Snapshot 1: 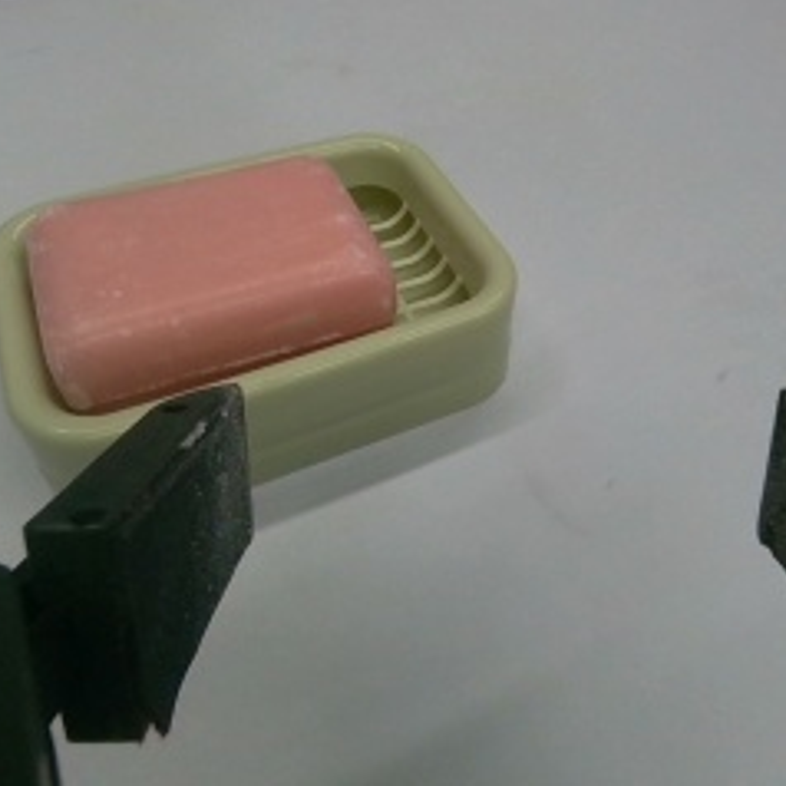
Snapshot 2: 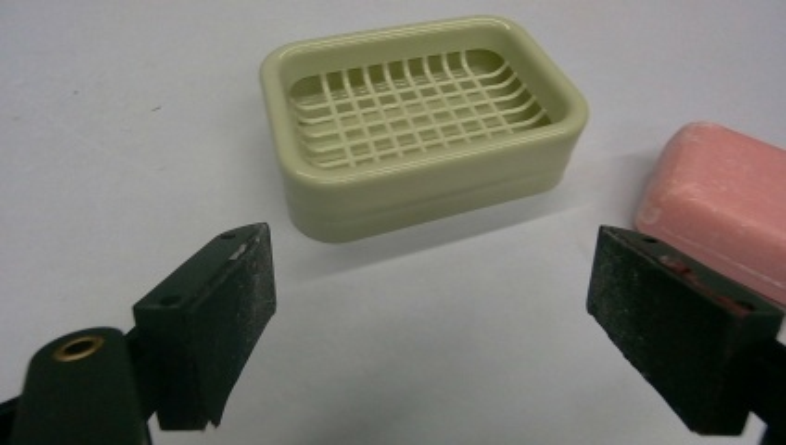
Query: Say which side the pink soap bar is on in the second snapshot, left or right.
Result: right
